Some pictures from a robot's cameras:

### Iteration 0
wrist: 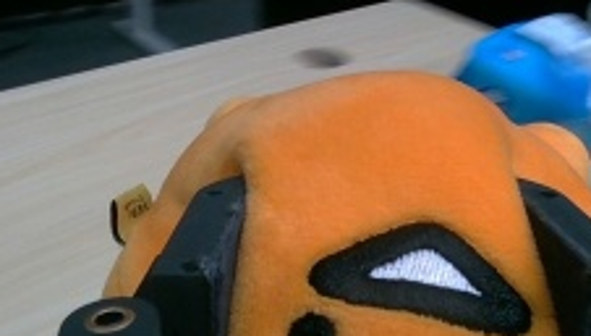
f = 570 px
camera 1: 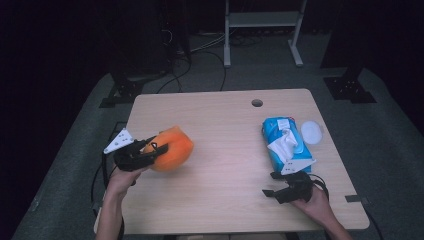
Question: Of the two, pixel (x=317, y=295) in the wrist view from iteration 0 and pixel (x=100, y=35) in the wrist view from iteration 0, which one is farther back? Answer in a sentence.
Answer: Pixel (x=100, y=35) in the wrist view from iteration 0 is the more distant one.

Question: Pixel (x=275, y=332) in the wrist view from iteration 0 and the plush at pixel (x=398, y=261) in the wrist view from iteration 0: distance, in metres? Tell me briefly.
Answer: Just about 0.020 m.


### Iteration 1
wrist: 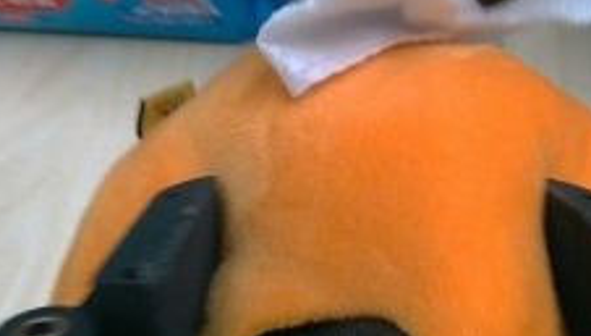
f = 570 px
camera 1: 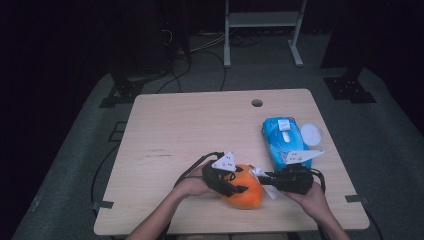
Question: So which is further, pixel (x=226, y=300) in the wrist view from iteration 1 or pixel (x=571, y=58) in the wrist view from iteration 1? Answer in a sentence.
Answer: That would be pixel (x=571, y=58) in the wrist view from iteration 1.

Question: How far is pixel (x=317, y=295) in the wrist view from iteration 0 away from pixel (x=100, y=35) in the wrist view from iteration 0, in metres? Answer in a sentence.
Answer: It comes to 2.336 m.

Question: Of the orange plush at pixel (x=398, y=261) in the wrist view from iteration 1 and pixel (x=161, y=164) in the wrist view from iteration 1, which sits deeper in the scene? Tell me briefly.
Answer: pixel (x=161, y=164) in the wrist view from iteration 1

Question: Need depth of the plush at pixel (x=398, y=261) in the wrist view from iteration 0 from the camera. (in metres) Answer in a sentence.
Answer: Its depth is about 0.082 m.

